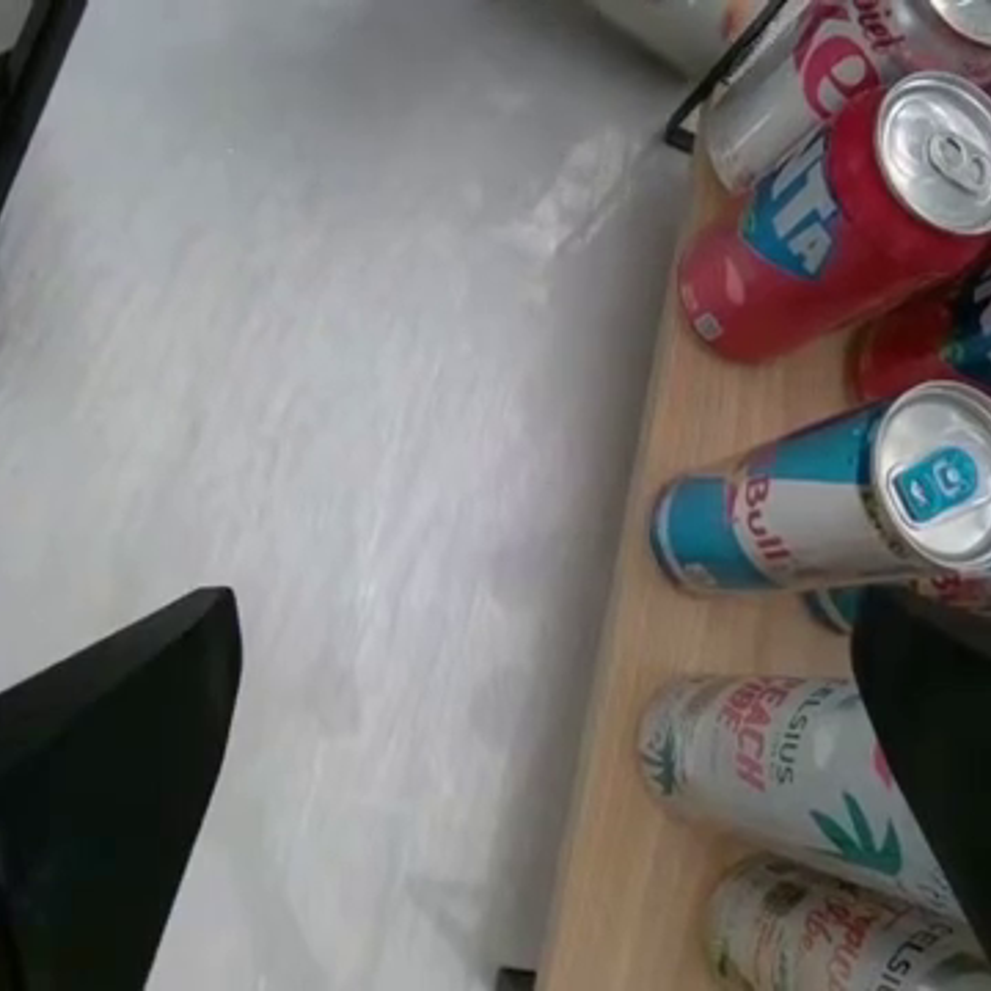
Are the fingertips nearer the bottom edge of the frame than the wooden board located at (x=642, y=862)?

No.

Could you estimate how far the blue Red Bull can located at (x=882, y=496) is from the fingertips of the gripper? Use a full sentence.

Measured from the fingertips, the blue Red Bull can located at (x=882, y=496) is 0.158m away.

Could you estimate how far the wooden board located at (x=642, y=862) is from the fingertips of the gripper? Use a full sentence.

Measured from the fingertips, the wooden board located at (x=642, y=862) is 0.256m away.

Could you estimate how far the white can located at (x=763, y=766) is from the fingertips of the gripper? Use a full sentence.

Measured from the fingertips, the white can located at (x=763, y=766) is 0.181m away.

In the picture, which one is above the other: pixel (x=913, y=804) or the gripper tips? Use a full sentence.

In the picture, the gripper tips are above pixel (x=913, y=804).

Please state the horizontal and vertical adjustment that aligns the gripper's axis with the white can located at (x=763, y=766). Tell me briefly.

It's 0.078m right and 0.110m down.

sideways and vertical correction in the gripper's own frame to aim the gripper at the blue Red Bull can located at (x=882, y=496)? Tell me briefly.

It's 0.099m right and 0.025m down in the gripper's frame.

